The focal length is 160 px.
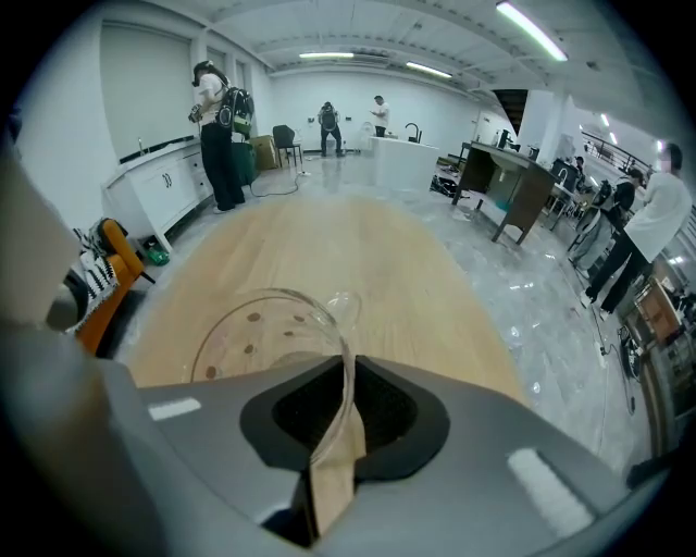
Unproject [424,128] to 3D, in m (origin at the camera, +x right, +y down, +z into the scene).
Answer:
(2.041, -4.027, 3.405)

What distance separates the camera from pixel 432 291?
0.646 ft

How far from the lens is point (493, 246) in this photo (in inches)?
42.82

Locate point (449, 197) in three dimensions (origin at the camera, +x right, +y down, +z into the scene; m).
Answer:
(1.248, -0.977, 1.776)

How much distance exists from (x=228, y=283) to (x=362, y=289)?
18.3 cm

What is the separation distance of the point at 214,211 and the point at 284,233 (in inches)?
71.37

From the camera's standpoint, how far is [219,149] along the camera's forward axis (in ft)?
3.280

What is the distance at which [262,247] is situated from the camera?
252 mm

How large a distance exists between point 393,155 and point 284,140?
203.6 cm

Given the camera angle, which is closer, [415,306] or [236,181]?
[415,306]

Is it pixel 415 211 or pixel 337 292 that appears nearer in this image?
pixel 337 292

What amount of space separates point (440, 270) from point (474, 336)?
105 millimetres

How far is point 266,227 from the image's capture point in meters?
0.295

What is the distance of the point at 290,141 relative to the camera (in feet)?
7.569

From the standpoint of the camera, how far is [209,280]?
0.650 ft

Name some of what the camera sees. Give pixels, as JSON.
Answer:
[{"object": "clear glass cup", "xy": [262, 327]}]

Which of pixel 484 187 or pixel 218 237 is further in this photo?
pixel 484 187

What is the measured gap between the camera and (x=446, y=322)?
166mm
